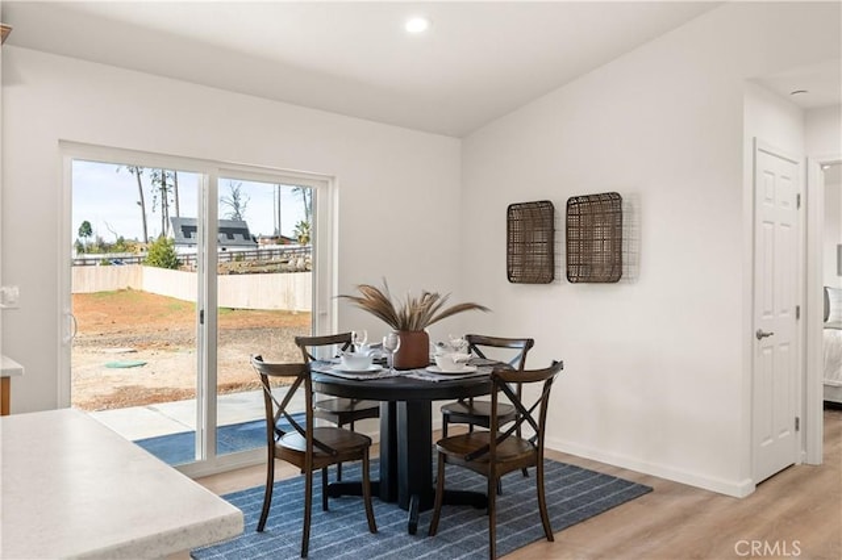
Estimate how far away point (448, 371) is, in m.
3.262
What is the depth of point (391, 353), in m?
3.379
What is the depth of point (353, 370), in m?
3.253
